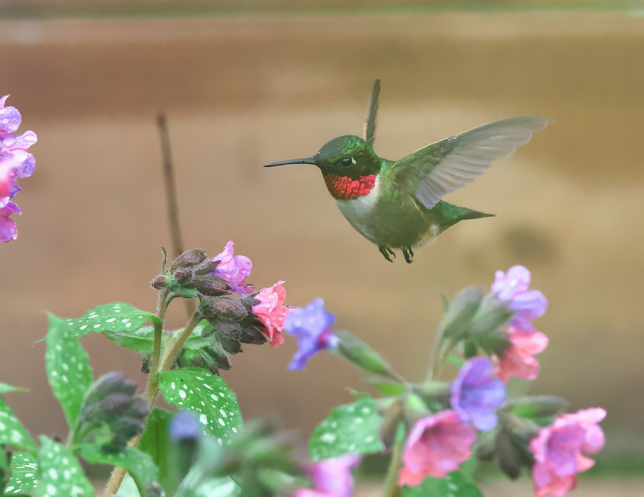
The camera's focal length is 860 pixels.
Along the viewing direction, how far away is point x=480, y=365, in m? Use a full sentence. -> Point x=480, y=365 sits 0.181 m from the camera.
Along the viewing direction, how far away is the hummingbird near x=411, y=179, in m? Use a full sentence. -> The hummingbird near x=411, y=179 sits 0.281 m from the camera.
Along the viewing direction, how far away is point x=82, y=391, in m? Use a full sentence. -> Point x=82, y=391 sits 0.204 m from the camera.
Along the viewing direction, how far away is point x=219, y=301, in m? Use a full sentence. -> Point x=219, y=301 sits 0.250 m from the camera.
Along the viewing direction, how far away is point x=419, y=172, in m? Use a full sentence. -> Point x=419, y=172 sits 0.278 m from the camera.
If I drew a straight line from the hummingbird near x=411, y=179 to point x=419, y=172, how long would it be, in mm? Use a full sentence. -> The actual distance between the hummingbird near x=411, y=179 and point x=419, y=172 is close to 4 mm.
